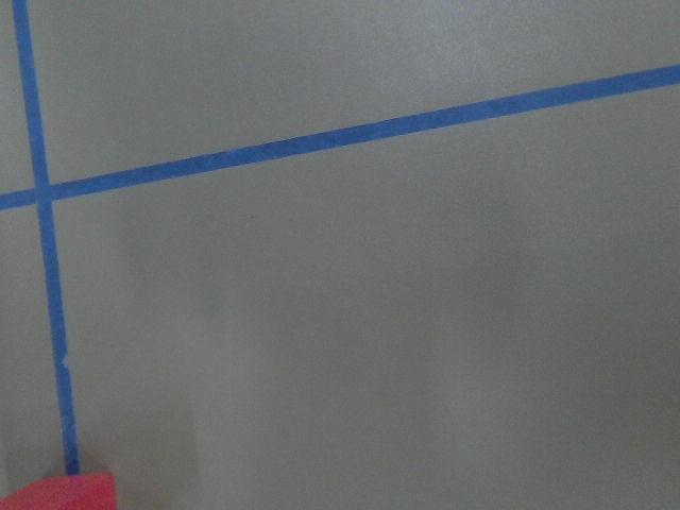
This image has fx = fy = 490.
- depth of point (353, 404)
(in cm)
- Around 27.7 cm.
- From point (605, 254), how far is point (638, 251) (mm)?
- I get 17 mm.
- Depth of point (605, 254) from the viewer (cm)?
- Around 26.2 cm.
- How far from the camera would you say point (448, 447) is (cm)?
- Close to 26.9 cm.
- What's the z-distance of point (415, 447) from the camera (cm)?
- That's 27.2 cm.
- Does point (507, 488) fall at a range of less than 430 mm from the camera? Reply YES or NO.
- YES.
